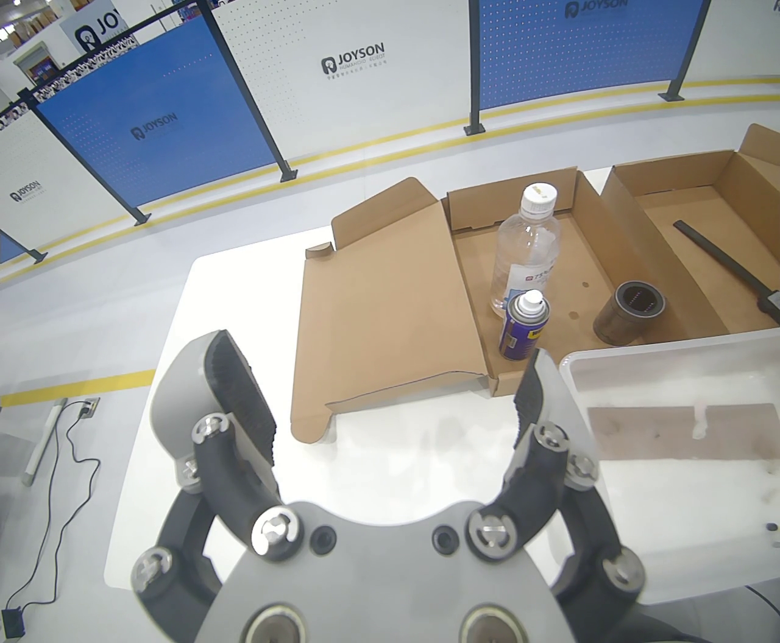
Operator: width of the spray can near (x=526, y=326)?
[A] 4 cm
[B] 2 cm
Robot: A
